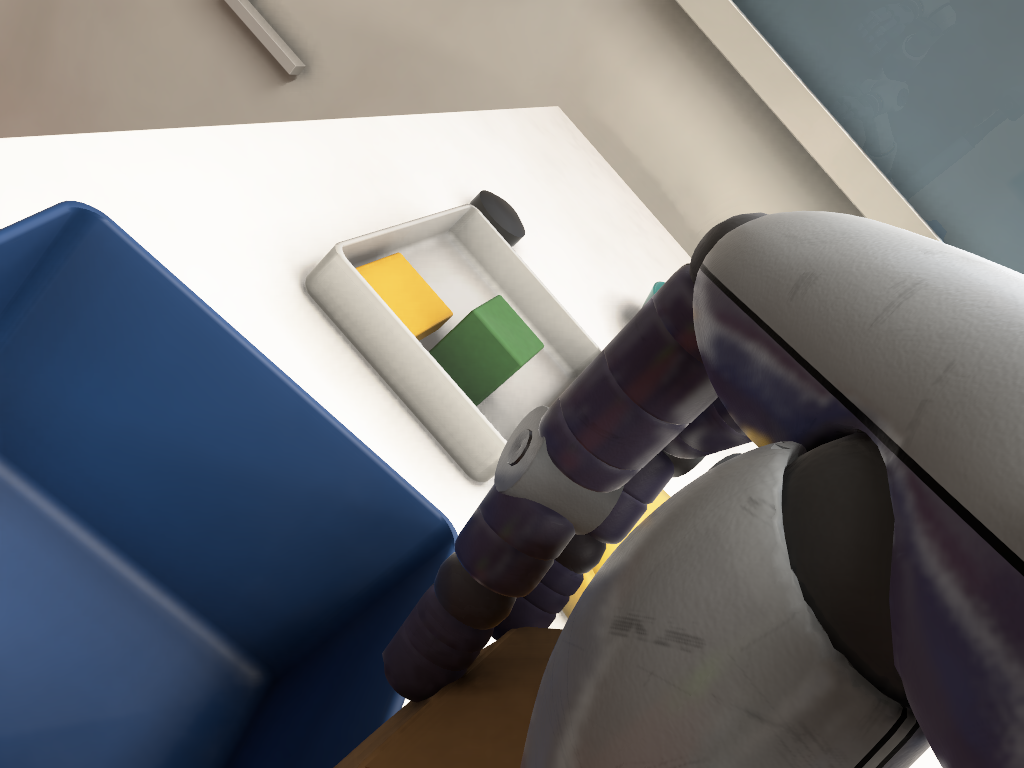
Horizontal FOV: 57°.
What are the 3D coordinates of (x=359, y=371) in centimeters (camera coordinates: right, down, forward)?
(-8.7, -0.7, 53.1)

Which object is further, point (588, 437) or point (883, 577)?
point (588, 437)

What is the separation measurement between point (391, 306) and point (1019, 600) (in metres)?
0.51

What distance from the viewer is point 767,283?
10.8 centimetres

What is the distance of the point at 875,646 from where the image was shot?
0.250 feet

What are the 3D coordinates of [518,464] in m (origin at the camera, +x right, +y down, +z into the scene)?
(0.001, 0.014, 0.162)

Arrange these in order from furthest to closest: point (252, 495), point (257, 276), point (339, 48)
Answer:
point (339, 48) → point (257, 276) → point (252, 495)

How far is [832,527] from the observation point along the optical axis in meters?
0.08

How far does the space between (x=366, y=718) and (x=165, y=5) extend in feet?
5.20

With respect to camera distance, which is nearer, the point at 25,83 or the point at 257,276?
the point at 257,276

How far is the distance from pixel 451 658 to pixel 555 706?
80 millimetres

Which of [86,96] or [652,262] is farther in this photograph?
[86,96]

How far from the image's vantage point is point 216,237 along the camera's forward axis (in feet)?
1.68

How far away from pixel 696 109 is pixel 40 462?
116.6cm

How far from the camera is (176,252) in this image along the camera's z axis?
479mm

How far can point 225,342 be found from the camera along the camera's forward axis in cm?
29.0

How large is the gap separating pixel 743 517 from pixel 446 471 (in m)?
0.45

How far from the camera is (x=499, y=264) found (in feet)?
2.38

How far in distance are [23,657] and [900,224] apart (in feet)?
3.85

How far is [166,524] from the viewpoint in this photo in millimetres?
327

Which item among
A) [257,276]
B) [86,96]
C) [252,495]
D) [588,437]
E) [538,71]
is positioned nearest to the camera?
[588,437]

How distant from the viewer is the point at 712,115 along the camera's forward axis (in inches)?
52.04

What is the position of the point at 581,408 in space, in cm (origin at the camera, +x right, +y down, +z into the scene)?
(1.1, 0.4, 15.2)
